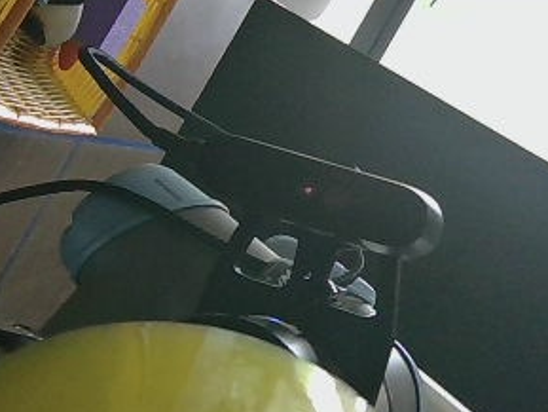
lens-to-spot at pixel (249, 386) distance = 16 cm
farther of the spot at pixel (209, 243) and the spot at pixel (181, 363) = the spot at pixel (209, 243)
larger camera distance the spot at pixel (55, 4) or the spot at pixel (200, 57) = the spot at pixel (200, 57)
